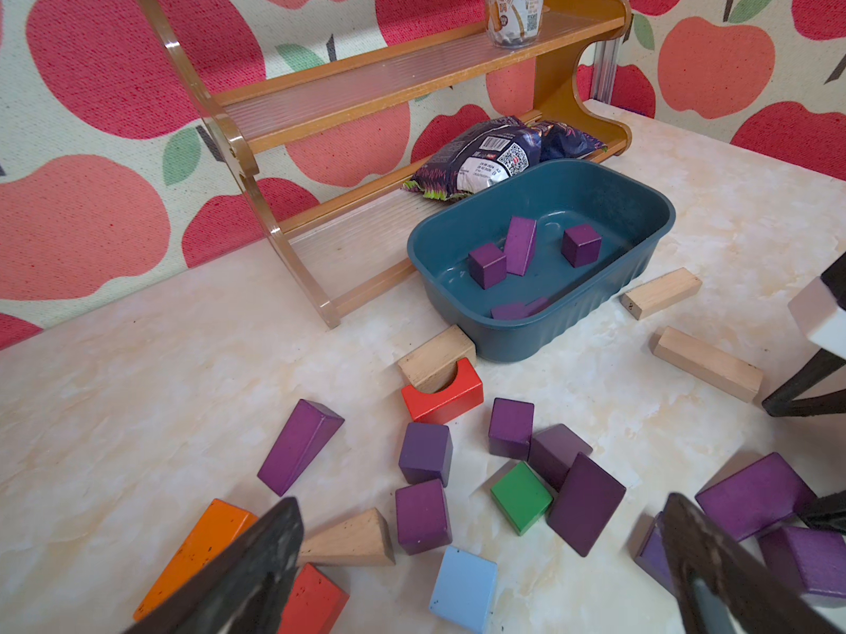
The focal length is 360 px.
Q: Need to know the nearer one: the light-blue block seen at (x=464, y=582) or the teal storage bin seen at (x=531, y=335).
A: Of the two, the light-blue block seen at (x=464, y=582) and the teal storage bin seen at (x=531, y=335), the one nearest the camera is the light-blue block.
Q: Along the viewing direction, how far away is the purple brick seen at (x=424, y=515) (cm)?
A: Looking through the camera, the purple brick seen at (x=424, y=515) is about 21.3 cm away.
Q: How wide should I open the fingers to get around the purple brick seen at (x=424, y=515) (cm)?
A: Width-wise, the purple brick seen at (x=424, y=515) comes in at 3.1 cm.
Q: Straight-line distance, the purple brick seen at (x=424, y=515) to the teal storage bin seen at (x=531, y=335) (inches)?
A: The estimated distance from the teal storage bin seen at (x=531, y=335) to the purple brick seen at (x=424, y=515) is 5.4 in.
